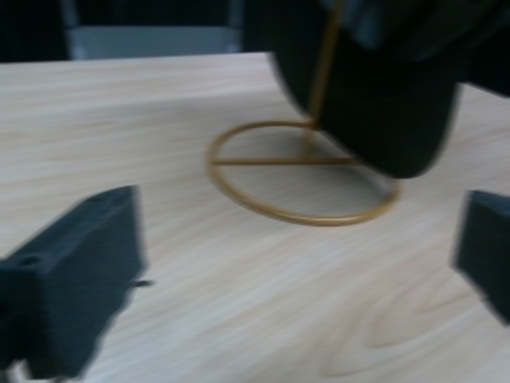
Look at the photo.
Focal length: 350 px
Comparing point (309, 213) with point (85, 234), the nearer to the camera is point (85, 234).
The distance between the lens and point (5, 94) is 35.2 cm.
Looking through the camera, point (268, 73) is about 50.1 cm away.
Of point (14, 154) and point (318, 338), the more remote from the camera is point (14, 154).
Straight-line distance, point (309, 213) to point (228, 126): 14.4 cm.
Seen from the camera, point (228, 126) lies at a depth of 34.2 cm.
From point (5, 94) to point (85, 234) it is 36.9 cm.
